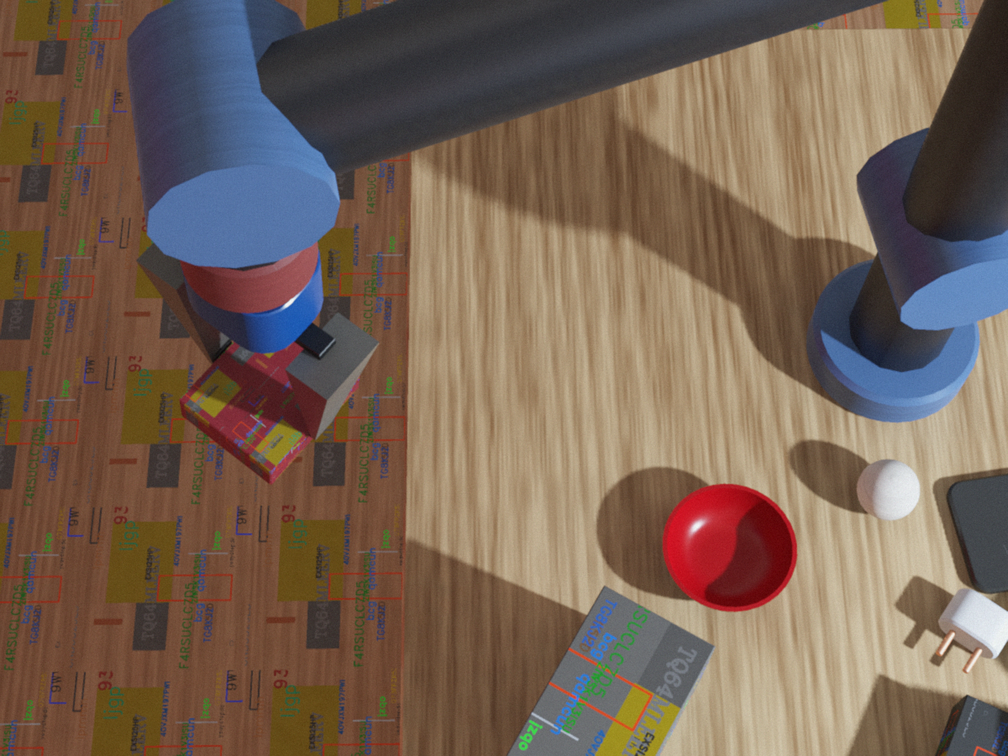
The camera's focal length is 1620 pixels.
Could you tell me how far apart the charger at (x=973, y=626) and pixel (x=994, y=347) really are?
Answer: ~21.2 centimetres
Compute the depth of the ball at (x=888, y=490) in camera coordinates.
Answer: ~103.2 centimetres
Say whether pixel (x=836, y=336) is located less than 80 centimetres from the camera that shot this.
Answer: no
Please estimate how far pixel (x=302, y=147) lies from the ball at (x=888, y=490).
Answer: ~50.3 centimetres
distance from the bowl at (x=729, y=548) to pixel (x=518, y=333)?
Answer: ~20.9 centimetres
